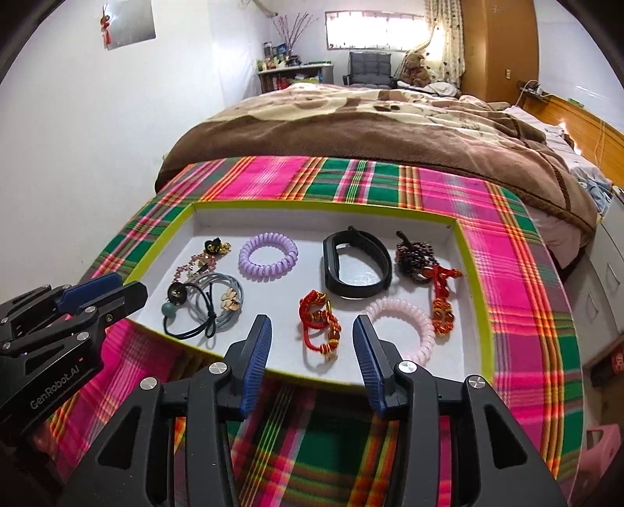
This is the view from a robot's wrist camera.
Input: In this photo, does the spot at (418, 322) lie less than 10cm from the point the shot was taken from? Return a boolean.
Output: false
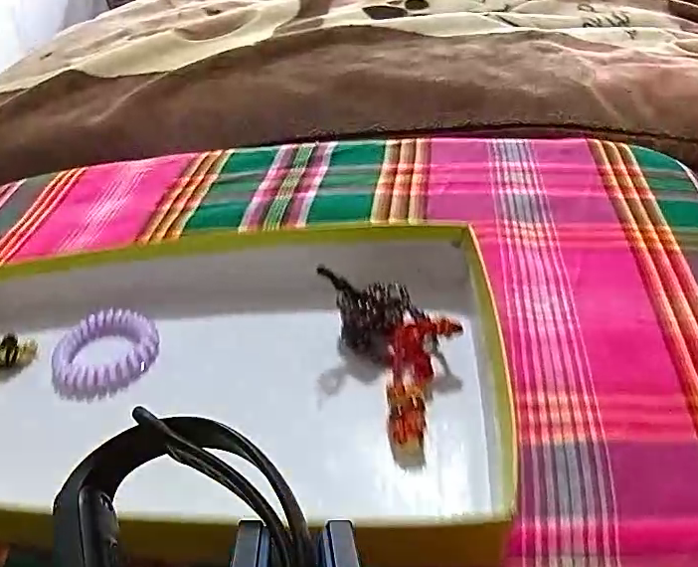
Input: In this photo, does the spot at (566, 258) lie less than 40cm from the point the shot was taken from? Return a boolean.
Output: true
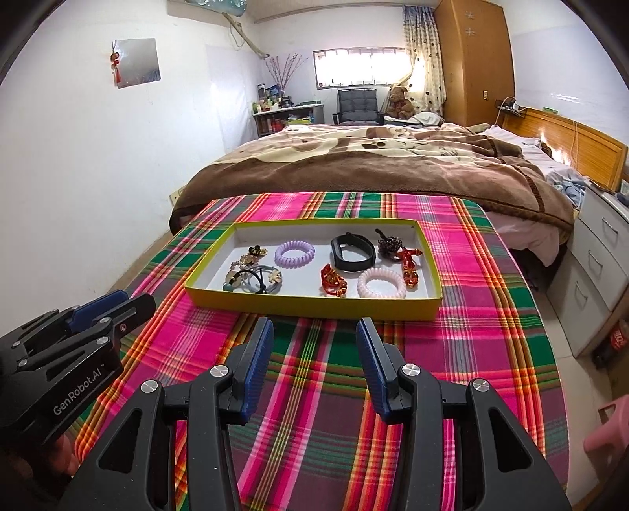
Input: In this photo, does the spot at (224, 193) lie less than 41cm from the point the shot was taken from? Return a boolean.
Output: false
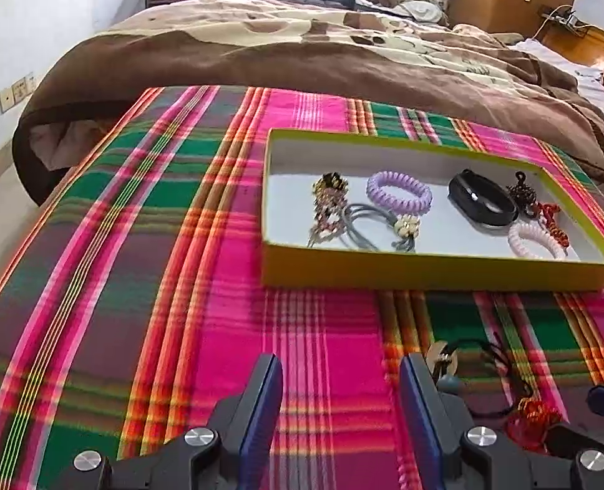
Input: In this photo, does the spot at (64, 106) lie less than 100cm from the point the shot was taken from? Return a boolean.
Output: true
